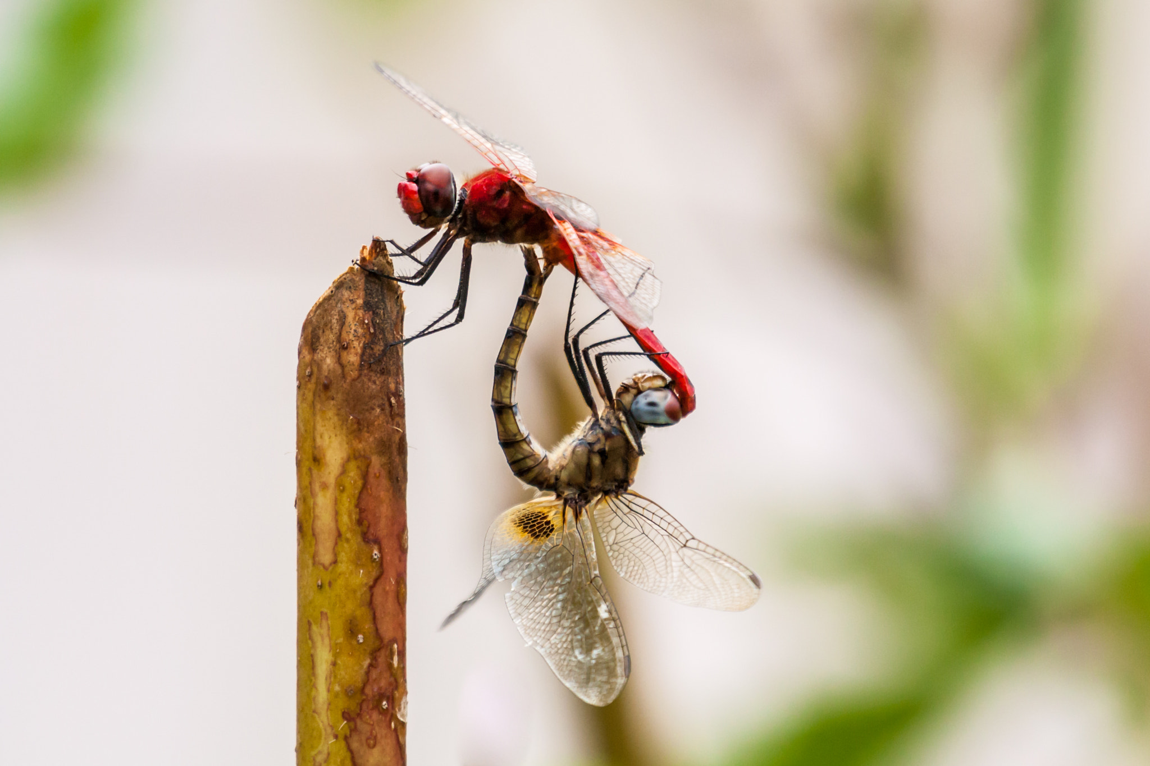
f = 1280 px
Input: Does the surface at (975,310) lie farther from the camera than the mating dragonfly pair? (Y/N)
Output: Y.
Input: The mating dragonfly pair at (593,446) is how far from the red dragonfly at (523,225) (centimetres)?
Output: Approximately 2.6 centimetres.
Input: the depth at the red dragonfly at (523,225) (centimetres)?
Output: Approximately 12.7 centimetres.
